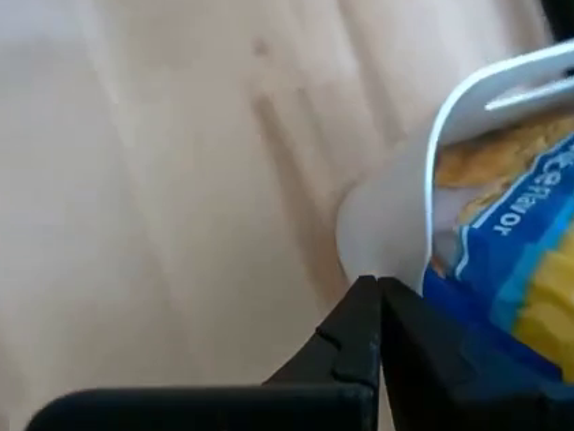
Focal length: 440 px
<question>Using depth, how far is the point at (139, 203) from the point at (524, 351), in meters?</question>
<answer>0.117</answer>
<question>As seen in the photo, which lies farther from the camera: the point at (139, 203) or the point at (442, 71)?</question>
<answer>point at (442, 71)</answer>
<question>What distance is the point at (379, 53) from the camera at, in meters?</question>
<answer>0.168</answer>
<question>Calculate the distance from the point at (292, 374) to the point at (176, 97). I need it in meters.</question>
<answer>0.116</answer>
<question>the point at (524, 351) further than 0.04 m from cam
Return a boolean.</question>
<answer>true</answer>
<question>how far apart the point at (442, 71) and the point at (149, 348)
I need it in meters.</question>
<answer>0.148</answer>
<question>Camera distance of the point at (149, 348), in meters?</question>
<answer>0.143</answer>
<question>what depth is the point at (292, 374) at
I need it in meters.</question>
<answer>0.061</answer>
